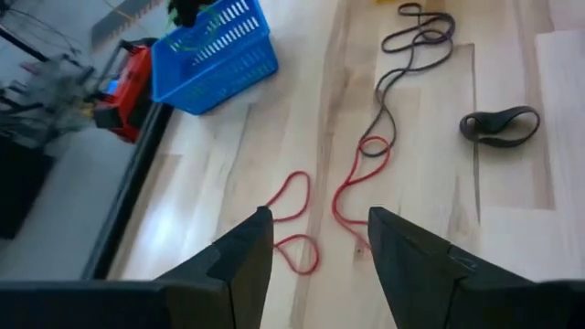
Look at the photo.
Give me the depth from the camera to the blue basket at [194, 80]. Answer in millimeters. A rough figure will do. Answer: 321 millimetres
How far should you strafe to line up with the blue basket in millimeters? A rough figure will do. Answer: left: 121 millimetres
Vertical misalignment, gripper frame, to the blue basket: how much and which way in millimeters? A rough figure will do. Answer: up: 34 millimetres
